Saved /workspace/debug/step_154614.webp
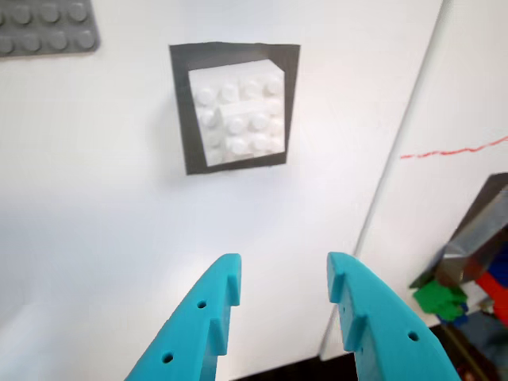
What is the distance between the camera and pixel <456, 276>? 22.0 centimeters from the camera.
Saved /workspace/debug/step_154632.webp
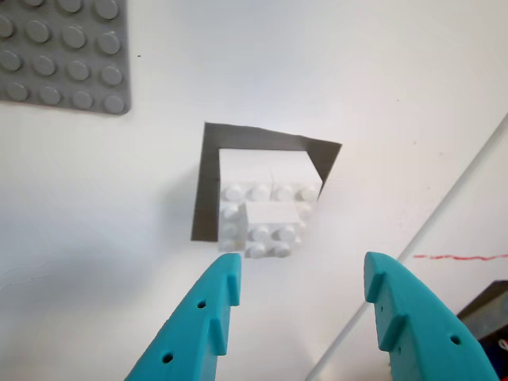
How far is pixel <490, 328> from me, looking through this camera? Its depth is about 18.9 centimeters.
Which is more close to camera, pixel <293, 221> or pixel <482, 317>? Pixel <293, 221> is closer to the camera.
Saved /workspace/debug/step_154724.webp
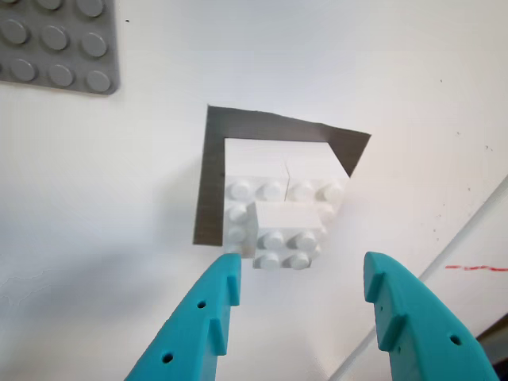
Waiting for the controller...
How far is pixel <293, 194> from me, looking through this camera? 6.9 centimeters.
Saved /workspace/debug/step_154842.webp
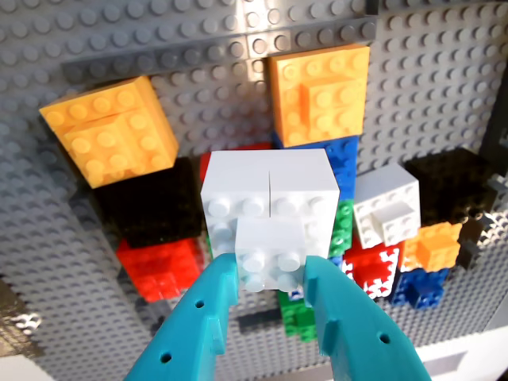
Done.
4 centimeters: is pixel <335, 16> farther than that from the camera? Yes.
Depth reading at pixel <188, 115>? Roughly 10.9 centimeters from the viewpoint.
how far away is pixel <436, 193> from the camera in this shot Close to 12.8 centimeters.
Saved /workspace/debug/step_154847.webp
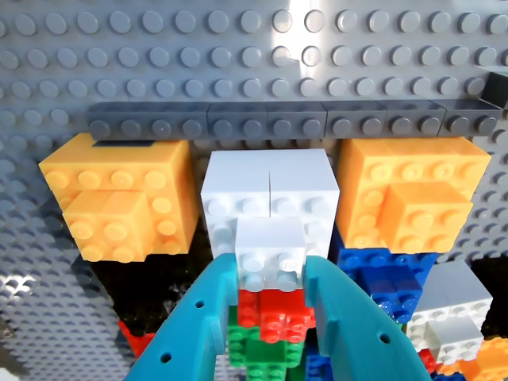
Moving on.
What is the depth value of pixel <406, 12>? Its depth is about 6.4 centimeters.
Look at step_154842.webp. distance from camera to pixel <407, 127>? Close to 12.9 centimeters.
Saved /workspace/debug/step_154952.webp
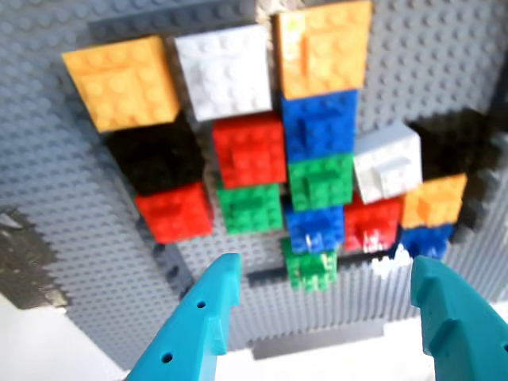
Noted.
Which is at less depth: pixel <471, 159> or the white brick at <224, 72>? Closer: the white brick at <224, 72>
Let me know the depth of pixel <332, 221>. About 14.2 centimeters from the camera.
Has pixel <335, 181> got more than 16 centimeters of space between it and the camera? No.
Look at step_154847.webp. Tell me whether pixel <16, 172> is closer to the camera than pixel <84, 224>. No.
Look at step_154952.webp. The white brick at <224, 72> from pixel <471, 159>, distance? Straight line: 13.3 centimeters.
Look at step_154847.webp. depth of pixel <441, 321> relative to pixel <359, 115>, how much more Around 3.2 centimeters, I think.
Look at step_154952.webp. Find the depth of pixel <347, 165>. Somewhere near 12.0 centimeters.
